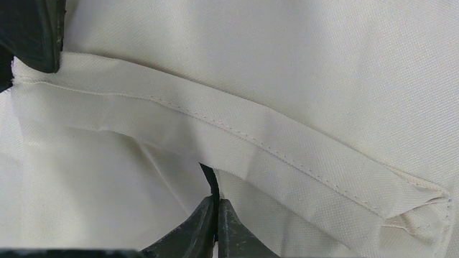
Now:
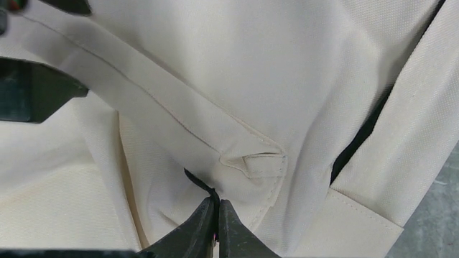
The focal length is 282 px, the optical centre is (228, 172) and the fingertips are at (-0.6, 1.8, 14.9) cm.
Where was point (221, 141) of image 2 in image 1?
[381, 199]
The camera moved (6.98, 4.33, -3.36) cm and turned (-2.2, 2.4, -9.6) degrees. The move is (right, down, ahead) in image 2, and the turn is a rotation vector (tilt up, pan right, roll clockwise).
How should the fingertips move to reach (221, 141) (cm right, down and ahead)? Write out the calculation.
In image 1: (381, 199)
Lens distortion: small
Corrected for the turn = (381, 199) rotated by (2.2, -2.4, 9.6) degrees = (360, 211)
Disparity in x = 360 - 221 = 139 px
Pixels from centre = 360 - 228 = 132 px
Depth = (focal length × move right - pixels from centre × move ahead) / disparity = (282 × 6.98 - 132 × (-3.36)) / 139 = (1968.36 - (-443.52)) / 139 = 2411.88 / 139 = 17.4 cm
Right of the camera = (x - centre x) × depth / focal length = (221 - 228) × 17.4 / 282 = -0.4 cm
Down from the camera = (y - centre y) × depth / focal length = (141 - 172) × 17.4 / 282 = -1.9 cm
From the fingertips = (right, down, depth) - fingertips = (-0.4, -1.9, 17.4) - (-0.6, 1.8, 14.9) = (0.2, -3.7, 2.5) cm
Between the fingers? no
